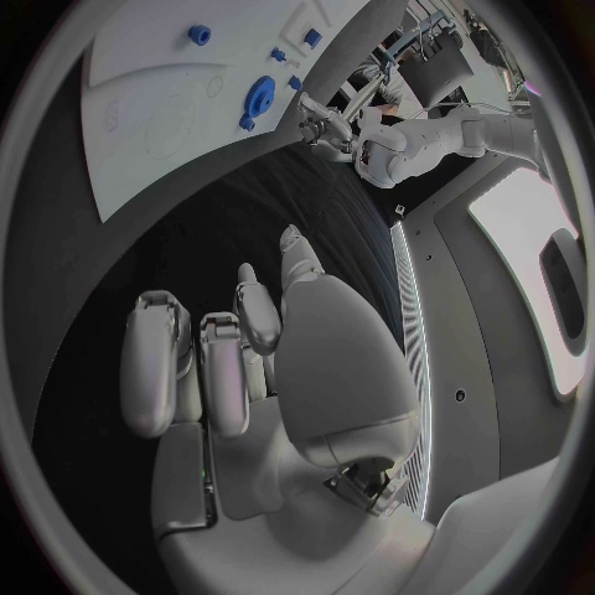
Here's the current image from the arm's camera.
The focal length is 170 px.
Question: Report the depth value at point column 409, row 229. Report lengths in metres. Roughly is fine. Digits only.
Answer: 2.3

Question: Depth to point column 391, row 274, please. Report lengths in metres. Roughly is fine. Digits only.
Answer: 1.8

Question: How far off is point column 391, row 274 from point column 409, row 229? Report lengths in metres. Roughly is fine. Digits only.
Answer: 1.1

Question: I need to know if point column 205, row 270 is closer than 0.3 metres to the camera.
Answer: Nope

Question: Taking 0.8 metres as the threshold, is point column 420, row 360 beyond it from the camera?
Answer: Yep

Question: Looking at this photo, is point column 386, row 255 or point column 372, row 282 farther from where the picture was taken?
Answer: point column 386, row 255

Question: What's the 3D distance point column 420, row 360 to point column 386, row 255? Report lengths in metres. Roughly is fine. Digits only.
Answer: 1.1

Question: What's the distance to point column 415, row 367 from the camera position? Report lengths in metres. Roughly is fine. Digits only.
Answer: 1.2

